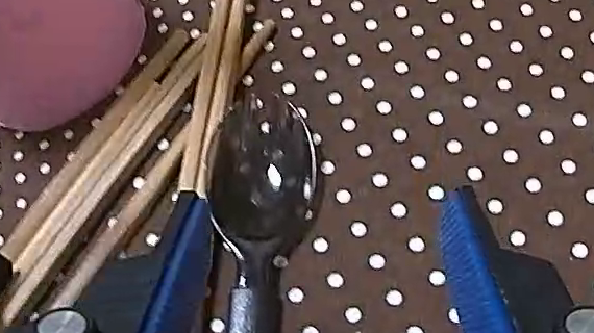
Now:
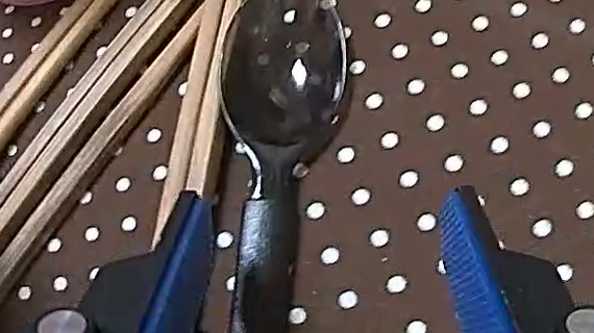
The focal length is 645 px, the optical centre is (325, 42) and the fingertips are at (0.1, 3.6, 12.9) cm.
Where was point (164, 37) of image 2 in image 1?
[155, 144]
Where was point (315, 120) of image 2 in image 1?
[291, 215]
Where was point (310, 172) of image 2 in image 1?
[289, 262]
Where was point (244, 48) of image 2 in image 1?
[226, 158]
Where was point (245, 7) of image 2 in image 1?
[225, 122]
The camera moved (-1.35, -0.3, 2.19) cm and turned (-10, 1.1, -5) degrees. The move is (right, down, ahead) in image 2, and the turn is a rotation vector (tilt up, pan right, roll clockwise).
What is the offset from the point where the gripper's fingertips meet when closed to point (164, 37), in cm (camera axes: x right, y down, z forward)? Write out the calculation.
In image 1: (155, 144)
Lens distortion: too large to triangulate
Depth by eye ≈ 19.4 cm
Right of the camera ≈ -5.0 cm
Down from the camera ≈ -0.2 cm
Offset = (right, down, depth) - fingertips = (-5.0, -0.2, 19.4) - (0.1, 3.6, 12.9) = (-5.1, -3.8, 6.5) cm
Between the fingers? no
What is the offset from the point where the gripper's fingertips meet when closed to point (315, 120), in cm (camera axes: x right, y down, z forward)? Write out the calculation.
In image 1: (291, 215)
Lens distortion: small
Corrected for the turn = (291, 215) rotated by (10, -1.1, 5) degrees = (270, 95)
Shift in x = 270 - 315 = -45 px
Pixels from centre = 270 - 325 = -55 px
Depth = (focal length * move right - pixels from centre * move ahead) / shift = (645 * (-1.35) - (-55) * 2.19) / (-45) = (-870.75 - (-120.45)) / (-45) = -750.3 / (-45) = 16.7 cm
Right of the camera = (x - centre x) * depth / focal length = (315 - 325) * 16.7 / 645 = -0.3 cm
Down from the camera = (y - centre y) * depth / focal length = (120 - 42) * 16.7 / 645 = 2.0 cm
Offset = (right, down, depth) - fingertips = (-0.3, 2.0, 16.7) - (0.1, 3.6, 12.9) = (-0.4, -1.6, 3.8) cm
Between the fingers? no
